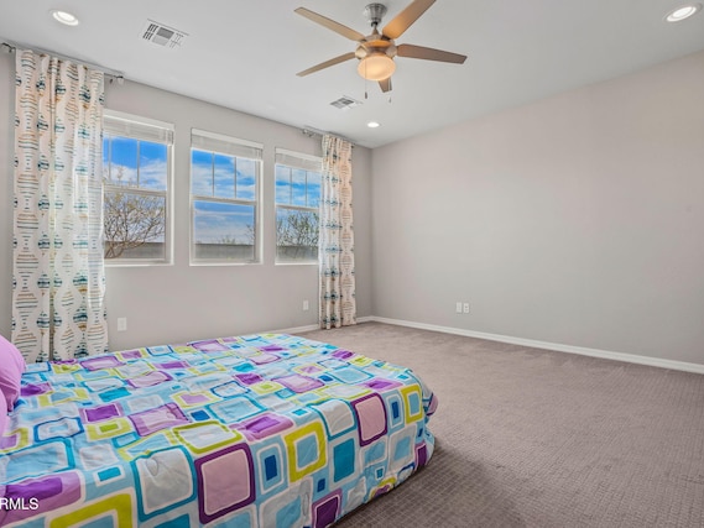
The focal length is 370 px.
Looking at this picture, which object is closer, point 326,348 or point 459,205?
point 326,348

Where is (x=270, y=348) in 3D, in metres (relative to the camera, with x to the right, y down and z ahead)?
(-0.53, 0.54, 2.36)

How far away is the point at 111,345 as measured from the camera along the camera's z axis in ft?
11.8

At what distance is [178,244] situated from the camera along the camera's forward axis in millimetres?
4065

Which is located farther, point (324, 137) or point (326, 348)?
point (324, 137)

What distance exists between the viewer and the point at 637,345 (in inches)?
145

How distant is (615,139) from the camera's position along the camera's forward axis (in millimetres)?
3815

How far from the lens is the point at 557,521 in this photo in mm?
1474

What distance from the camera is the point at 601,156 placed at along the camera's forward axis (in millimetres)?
3897

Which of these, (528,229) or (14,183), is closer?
(14,183)

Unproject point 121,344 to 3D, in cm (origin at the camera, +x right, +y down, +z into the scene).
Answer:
(-232, 81, 366)

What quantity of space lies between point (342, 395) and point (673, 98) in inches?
164

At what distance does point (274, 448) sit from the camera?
48.6 inches

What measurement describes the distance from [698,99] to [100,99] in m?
5.54

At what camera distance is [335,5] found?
2.64m

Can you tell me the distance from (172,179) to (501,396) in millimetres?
3856

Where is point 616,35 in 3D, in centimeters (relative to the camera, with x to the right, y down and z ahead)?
(216, -187, 305)

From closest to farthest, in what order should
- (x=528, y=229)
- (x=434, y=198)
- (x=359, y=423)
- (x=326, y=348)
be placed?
(x=359, y=423) < (x=326, y=348) < (x=528, y=229) < (x=434, y=198)

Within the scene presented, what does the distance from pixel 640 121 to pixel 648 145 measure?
0.84 ft

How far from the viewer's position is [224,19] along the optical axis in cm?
278

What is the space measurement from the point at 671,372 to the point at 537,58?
3.07 metres

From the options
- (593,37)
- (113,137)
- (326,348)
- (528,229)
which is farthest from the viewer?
(528,229)

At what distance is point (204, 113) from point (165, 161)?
2.46 ft
